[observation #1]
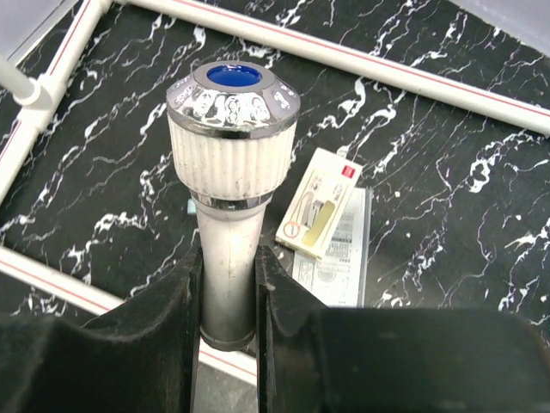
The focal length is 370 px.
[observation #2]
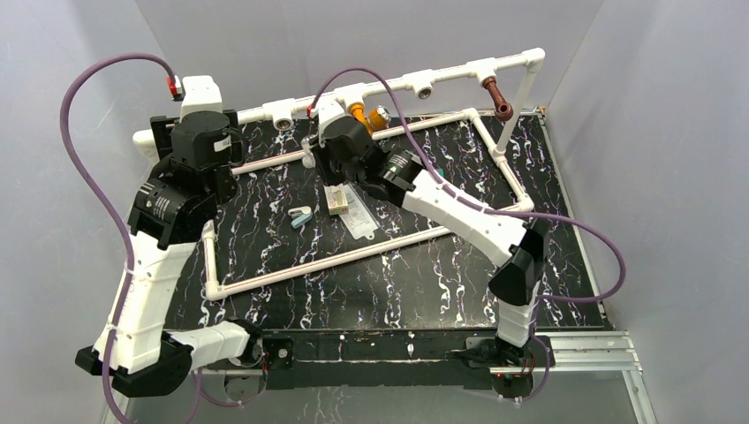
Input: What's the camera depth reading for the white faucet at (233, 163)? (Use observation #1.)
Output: ~9.6 cm.
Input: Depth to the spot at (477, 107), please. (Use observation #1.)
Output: ~44.7 cm.
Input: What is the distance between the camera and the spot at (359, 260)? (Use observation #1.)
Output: ~42.1 cm.
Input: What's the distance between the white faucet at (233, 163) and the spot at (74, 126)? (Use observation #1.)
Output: ~45.1 cm.
